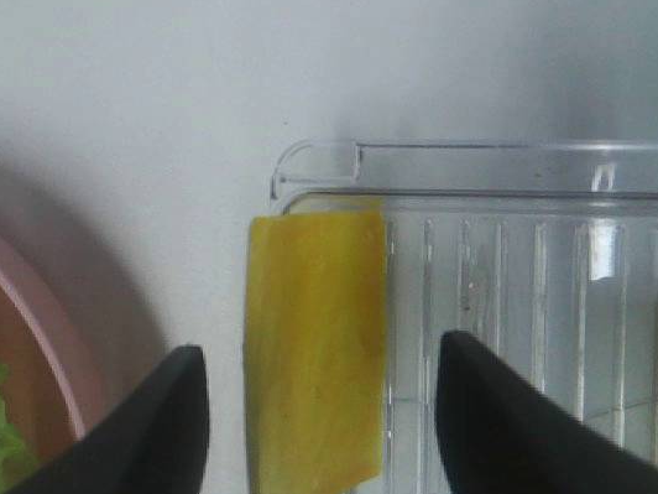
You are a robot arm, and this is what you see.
In this image, the depth of the slice near column 314, row 332 is roughly 14 cm.
